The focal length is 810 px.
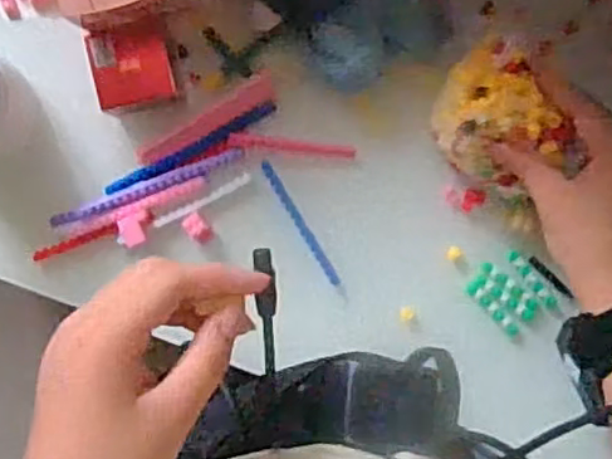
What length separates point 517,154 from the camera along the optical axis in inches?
20.22

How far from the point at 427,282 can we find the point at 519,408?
0.357 feet

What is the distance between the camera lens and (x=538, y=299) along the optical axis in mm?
577

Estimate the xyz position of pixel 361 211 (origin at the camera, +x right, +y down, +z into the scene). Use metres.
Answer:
(0.039, -0.012, 0.588)

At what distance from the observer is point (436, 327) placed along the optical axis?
0.583 m

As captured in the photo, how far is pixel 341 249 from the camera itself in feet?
1.935

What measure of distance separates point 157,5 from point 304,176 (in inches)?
6.04

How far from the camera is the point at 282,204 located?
0.588m

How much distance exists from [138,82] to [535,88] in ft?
0.859

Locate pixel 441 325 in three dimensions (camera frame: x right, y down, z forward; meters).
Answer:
(0.097, 0.069, 0.583)

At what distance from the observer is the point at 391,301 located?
1.924 feet

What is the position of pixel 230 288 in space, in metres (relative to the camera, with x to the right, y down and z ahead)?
(-0.033, 0.026, 0.346)

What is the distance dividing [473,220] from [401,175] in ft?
0.197

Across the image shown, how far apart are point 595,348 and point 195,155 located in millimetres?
297

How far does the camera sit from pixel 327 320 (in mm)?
588

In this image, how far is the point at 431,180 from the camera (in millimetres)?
584

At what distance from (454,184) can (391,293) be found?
89mm

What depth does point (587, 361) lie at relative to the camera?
481mm
